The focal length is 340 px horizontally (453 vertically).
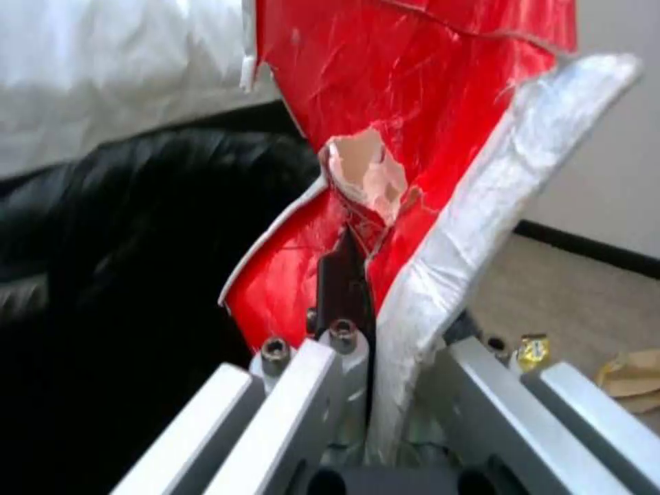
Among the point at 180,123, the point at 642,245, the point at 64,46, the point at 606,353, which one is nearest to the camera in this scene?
the point at 64,46

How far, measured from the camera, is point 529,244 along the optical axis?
1.176 meters

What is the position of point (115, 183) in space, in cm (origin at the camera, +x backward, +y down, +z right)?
(-17.5, -2.6, -11.3)

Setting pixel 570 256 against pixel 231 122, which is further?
pixel 570 256

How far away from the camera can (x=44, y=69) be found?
0.462 meters

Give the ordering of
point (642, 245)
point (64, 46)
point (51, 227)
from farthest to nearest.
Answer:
point (642, 245) > point (64, 46) > point (51, 227)

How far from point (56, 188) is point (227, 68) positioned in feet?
2.138

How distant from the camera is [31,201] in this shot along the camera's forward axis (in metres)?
0.155

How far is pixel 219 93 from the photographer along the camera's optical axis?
74.7cm

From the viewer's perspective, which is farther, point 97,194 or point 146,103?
point 146,103

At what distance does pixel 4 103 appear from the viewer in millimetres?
436

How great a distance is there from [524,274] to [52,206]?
1144 mm

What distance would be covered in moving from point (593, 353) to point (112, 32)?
110.7cm

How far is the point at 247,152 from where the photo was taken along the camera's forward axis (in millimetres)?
213

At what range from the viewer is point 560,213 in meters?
1.125

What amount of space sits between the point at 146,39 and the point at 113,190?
52.4 cm

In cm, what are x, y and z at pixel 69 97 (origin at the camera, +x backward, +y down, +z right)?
(-49.1, -16.9, -38.6)

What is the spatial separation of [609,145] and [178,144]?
1.262 metres

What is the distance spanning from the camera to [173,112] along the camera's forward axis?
672 mm

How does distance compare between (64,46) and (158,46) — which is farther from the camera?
(158,46)

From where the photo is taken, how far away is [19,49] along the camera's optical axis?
17.36 inches

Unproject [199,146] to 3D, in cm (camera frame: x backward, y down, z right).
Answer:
(-19.6, -4.6, -7.7)

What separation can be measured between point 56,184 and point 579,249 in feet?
4.470
